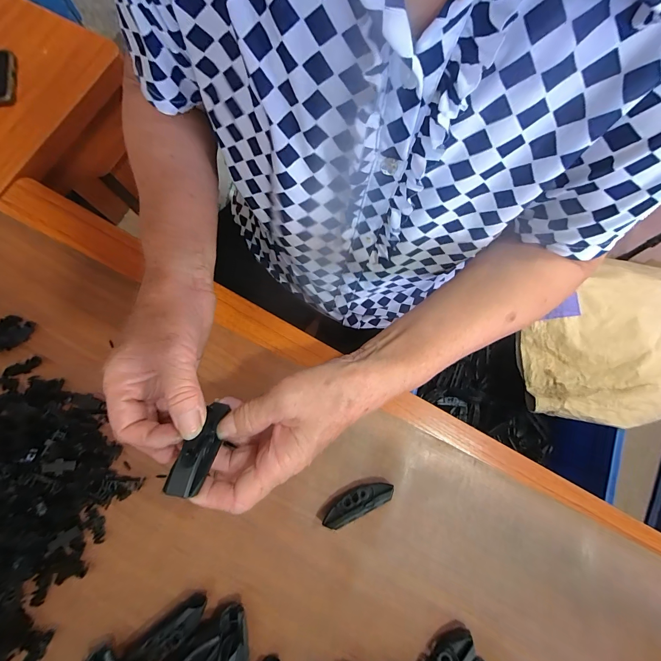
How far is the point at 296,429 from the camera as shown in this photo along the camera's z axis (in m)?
0.206

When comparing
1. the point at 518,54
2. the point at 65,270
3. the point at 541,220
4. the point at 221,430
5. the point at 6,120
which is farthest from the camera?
the point at 6,120

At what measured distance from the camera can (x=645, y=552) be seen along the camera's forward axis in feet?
1.019

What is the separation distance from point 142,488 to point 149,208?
25.7 centimetres

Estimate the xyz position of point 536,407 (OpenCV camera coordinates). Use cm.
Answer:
(38.7, 14.6, 61.9)

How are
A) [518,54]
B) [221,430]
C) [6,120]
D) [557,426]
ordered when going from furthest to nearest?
[557,426] > [6,120] > [221,430] > [518,54]

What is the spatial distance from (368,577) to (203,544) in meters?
0.157

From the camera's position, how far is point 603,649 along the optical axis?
0.305 meters

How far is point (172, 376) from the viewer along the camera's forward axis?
8.33 inches

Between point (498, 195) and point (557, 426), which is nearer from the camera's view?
point (498, 195)

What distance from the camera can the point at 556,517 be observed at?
0.319 meters

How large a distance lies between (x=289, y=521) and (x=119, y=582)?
0.161 metres

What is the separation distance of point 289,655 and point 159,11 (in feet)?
1.661

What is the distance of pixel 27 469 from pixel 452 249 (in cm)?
43.0

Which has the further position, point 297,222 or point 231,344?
point 231,344

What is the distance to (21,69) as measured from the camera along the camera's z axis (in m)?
0.416

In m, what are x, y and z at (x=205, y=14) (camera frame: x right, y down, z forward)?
(-0.076, -0.194, 0.201)

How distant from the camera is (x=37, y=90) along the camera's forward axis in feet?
1.363

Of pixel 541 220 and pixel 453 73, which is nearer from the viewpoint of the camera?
pixel 453 73

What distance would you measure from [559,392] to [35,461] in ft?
2.566

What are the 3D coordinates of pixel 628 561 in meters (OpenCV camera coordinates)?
(0.280, 0.217, 0.309)

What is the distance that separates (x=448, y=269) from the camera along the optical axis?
33.1 centimetres

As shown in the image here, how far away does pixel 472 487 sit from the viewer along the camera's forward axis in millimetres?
323
